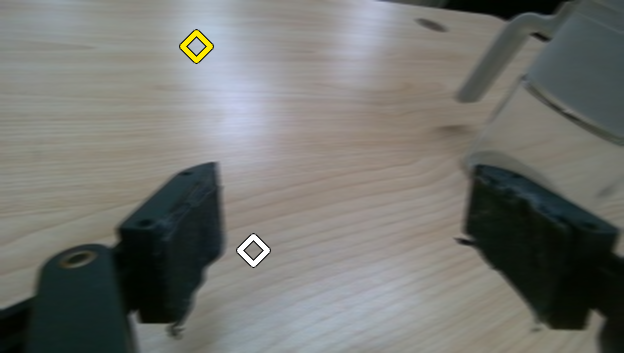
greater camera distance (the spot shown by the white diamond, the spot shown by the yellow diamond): The spot shown by the yellow diamond
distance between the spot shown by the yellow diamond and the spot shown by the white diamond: 0.19 m
